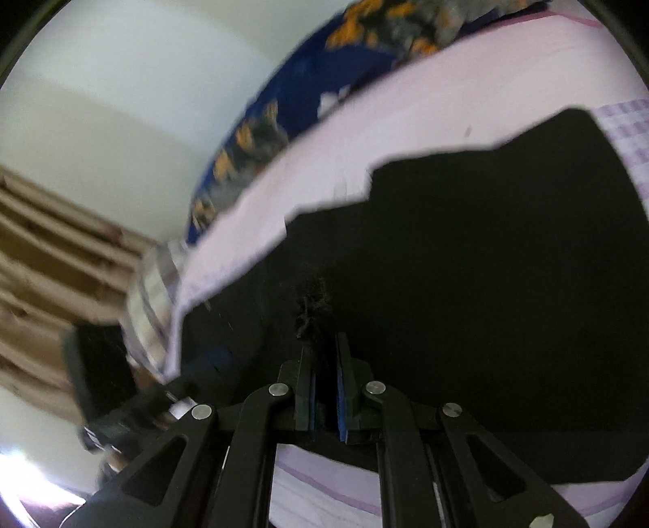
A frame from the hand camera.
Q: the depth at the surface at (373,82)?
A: 30.7 centimeters from the camera.
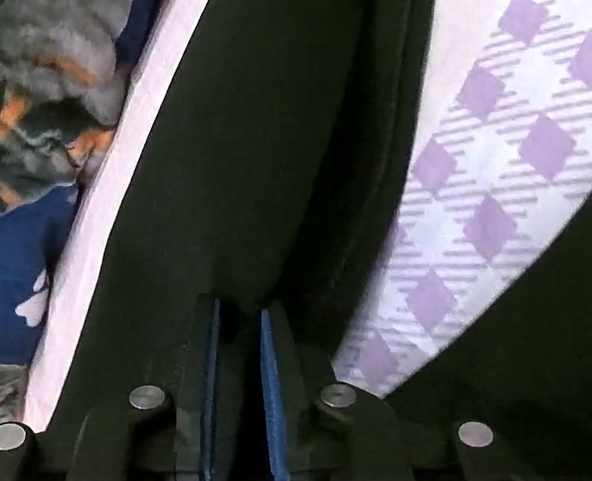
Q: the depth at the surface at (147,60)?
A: 29.6 centimeters from the camera.
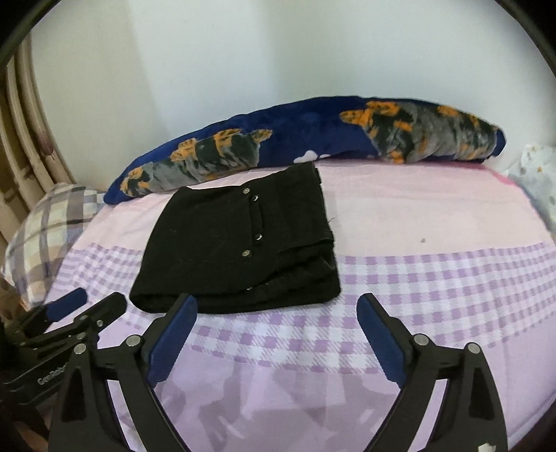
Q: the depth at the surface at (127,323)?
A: 22.3 centimeters from the camera.
